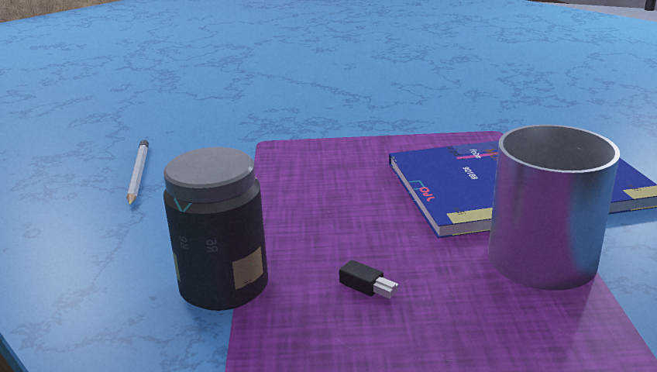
The plug @ (366, 280) and point (511, 54): which one is nearer to the camera?
A. point (511, 54)
B. the plug @ (366, 280)
=> B.
Given 10 inches, is the mug @ (551, 204) nearer the camera than that?
A. Yes
B. No
=> B.
In this photo, does the jar @ (216, 227) lie less than 31 inches from the point the shot was taken from?
A. Yes
B. No
=> A.
